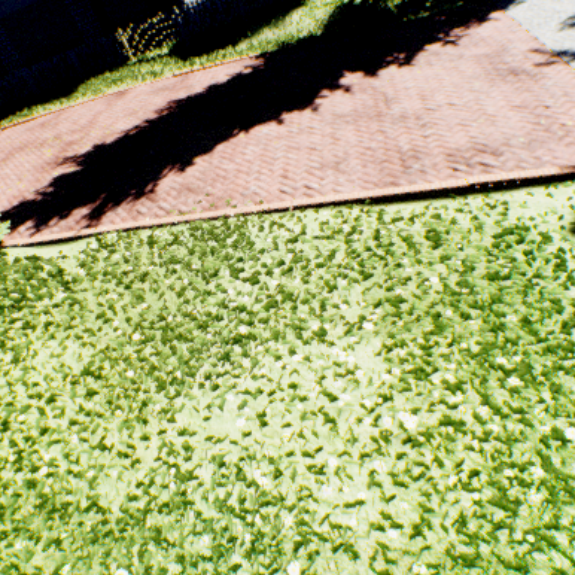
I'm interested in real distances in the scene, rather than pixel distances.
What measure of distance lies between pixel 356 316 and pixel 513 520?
2304 millimetres

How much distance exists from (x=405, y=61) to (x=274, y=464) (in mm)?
10801

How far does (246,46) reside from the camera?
55.4 feet

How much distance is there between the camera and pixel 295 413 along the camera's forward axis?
4.59 meters

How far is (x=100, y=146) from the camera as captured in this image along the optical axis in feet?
38.2

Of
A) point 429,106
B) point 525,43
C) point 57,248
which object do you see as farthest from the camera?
point 525,43

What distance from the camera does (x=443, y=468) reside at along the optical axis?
4003 mm

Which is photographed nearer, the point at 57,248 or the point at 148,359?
the point at 148,359

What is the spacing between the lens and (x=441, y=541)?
3.67 meters

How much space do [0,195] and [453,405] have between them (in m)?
11.0

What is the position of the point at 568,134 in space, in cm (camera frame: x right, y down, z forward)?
(419, -236, 778)

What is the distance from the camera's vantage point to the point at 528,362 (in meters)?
4.61

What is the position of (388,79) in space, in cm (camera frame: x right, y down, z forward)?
(225, -482, 1110)

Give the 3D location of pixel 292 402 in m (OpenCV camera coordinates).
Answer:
(0.02, 1.06, 4.58)

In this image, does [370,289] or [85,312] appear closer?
[370,289]

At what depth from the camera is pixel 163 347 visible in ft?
18.0

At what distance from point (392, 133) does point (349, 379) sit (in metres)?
5.73

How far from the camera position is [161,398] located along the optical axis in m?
4.97

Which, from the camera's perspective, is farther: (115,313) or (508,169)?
(508,169)

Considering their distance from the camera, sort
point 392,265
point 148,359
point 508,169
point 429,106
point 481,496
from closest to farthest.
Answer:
point 481,496, point 148,359, point 392,265, point 508,169, point 429,106

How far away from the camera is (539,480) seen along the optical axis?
152 inches

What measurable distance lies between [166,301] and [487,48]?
990 cm

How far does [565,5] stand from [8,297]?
46.0 ft
